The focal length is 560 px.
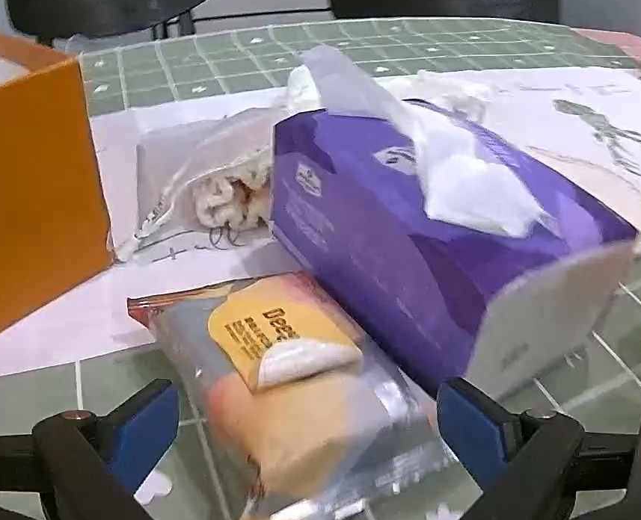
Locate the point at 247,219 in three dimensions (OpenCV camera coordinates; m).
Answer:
(-0.041, -0.023, 0.309)

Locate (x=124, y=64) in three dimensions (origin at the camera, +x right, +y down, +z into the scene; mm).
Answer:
(-218, -218, 570)

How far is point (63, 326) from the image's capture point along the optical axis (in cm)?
25.0

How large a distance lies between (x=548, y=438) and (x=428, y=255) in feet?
0.339

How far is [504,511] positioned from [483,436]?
0.043 metres

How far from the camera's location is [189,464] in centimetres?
19.5

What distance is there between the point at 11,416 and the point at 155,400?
13.1 cm

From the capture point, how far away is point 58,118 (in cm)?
22.3

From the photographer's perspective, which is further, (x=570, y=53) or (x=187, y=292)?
(x=570, y=53)

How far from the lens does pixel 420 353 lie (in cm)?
20.4

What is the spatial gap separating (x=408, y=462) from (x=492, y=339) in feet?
0.166

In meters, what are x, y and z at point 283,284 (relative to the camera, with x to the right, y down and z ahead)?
(-0.015, 0.010, 0.230)

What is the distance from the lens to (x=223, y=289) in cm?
22.7

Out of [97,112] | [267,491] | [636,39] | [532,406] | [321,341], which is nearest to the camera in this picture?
[267,491]

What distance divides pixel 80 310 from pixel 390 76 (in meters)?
0.400

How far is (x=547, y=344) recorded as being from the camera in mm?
215

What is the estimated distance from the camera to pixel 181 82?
0.522 metres

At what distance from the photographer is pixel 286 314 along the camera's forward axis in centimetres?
20.8

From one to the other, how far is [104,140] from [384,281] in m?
0.299

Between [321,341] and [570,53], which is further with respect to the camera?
[570,53]

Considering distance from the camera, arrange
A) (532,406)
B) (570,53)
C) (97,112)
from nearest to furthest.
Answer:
(532,406) < (97,112) < (570,53)

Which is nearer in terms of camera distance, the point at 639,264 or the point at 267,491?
the point at 267,491

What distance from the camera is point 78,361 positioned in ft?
0.765
